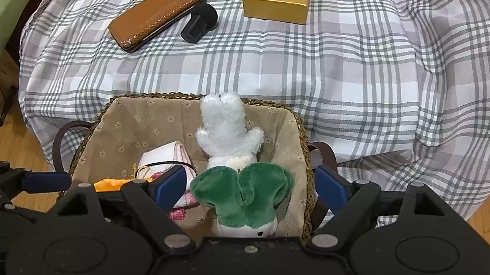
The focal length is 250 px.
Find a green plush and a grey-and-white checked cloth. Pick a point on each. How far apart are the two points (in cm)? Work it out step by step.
Green plush: pixel (245, 198), depth ≈ 20.1 cm
Grey-and-white checked cloth: pixel (398, 71), depth ≈ 26.0 cm
Offset across the image ≈ 21.2 cm
Depth offset = 26.0 − 20.1 = 5.9 cm
Total distance = √(offset across the image² + depth offset²) = √(21.2² + 5.9²) = 22.0 cm
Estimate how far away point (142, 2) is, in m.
0.35
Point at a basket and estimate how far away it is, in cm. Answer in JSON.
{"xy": [132, 125], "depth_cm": 29.8}
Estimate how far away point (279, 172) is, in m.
0.22
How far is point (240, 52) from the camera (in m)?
0.29
